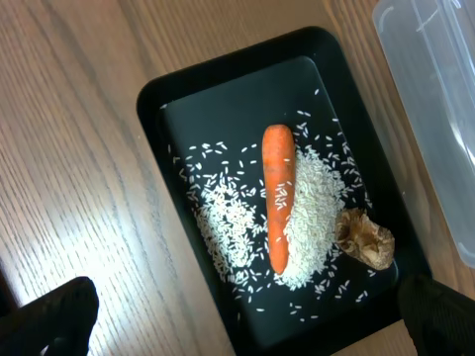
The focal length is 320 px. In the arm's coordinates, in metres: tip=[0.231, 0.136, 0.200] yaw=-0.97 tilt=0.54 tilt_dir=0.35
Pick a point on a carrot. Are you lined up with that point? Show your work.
Carrot: pixel (279, 147)
Spot straight below the gripper: (214, 227)
Offset right in the picture ≈ 0.055 m
Offset up in the picture ≈ 0.074 m
Picture right, in the arm's axes = (cos(yaw), sin(yaw)) = (cos(-0.97), sin(-0.97)) = (0.565, -0.825)
Picture up, in the arm's axes = (-sin(yaw), cos(yaw)) = (0.825, 0.565)
Move = offset right * picture right + offset up * picture up = 0.055 * (0.565, -0.825) + 0.074 * (0.825, 0.565) = (0.092, -0.004) m
Goal = tip + move = (0.231, 0.136) + (0.092, -0.004) = (0.323, 0.132) m
Length of the move = sqrt(0.092^2 + (-0.004)^2) = 0.092 m
Lined up (within 0.02 m)? 0.092 >= 0.02, so no
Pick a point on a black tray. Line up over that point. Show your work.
Black tray: pixel (211, 104)
Spot straight below the gripper: (214, 227)
Offset right in the picture ≈ -0.006 m
Offset up in the picture ≈ 0.117 m
Picture right, in the arm's axes = (cos(yaw), sin(yaw)) = (cos(-0.97), sin(-0.97)) = (0.565, -0.825)
Picture up, in the arm's axes = (-sin(yaw), cos(yaw)) = (0.825, 0.565)
Move = offset right * picture right + offset up * picture up = -0.006 * (0.565, -0.825) + 0.117 * (0.825, 0.565) = (0.093, 0.071) m
Goal = tip + move = (0.231, 0.136) + (0.093, 0.071) = (0.324, 0.207) m
Length of the move = sqrt(0.093^2 + 0.071^2) = 0.117 m
Already lined up (within 0.02 m)? 0.117 >= 0.02, so no
